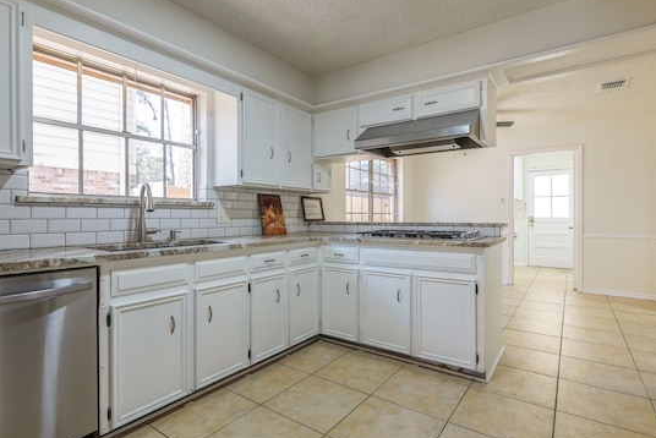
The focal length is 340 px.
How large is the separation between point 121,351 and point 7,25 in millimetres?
1659

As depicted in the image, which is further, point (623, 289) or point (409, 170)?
point (409, 170)

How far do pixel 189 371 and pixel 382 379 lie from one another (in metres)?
1.23

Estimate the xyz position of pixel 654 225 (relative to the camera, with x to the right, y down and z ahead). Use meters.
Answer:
(4.30, 0.08, 4.50)

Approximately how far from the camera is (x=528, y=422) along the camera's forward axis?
186 cm

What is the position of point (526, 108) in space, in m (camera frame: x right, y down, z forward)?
(2.55, -1.43, 4.33)

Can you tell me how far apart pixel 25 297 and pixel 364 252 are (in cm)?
202

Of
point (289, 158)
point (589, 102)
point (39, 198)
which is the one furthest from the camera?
point (589, 102)

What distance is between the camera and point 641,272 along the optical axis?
456cm

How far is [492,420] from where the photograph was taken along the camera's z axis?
1.88 metres

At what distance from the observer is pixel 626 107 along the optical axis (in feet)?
14.0

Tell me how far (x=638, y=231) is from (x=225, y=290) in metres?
5.38

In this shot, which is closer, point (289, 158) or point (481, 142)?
point (481, 142)

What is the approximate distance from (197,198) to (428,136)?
194cm

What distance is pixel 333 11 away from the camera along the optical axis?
2472mm

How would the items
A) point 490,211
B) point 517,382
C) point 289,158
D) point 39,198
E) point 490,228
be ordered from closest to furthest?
1. point 39,198
2. point 517,382
3. point 490,228
4. point 289,158
5. point 490,211

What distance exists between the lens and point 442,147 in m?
2.90

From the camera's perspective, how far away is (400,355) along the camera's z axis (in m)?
2.63

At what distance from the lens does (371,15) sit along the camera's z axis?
252 cm

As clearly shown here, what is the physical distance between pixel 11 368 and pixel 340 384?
5.50 feet

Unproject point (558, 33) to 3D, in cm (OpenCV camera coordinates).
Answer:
(161, -130, 234)

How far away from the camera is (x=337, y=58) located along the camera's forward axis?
3.22 m

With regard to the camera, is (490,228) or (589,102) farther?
(589,102)
